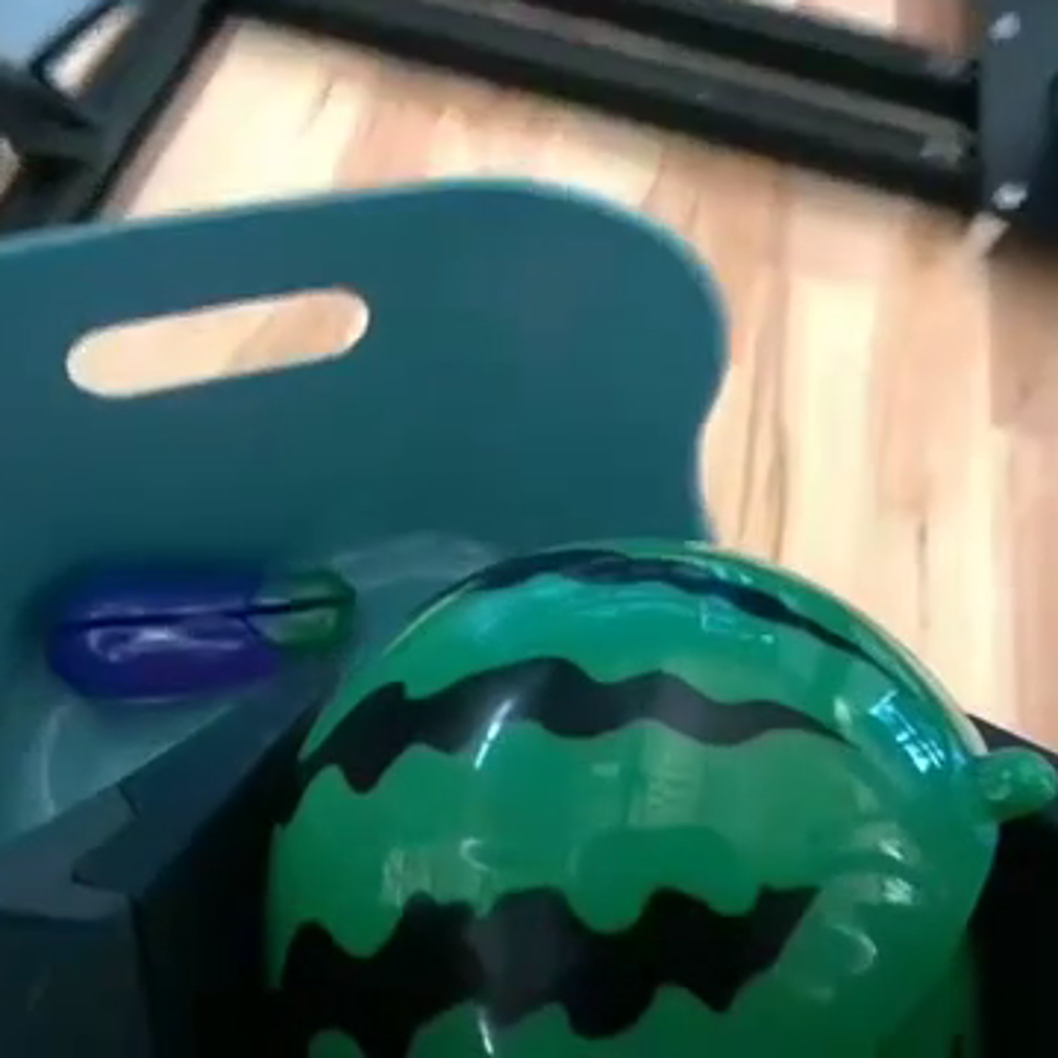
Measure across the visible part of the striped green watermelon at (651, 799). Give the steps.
Actual size ≈ 5.6 cm
Edge pixels: (298, 799), (1053, 799)
Size in the image = 1053 - 298 = 755 px
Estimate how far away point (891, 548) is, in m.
0.30
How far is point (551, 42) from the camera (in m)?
0.38
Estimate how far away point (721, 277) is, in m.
0.34
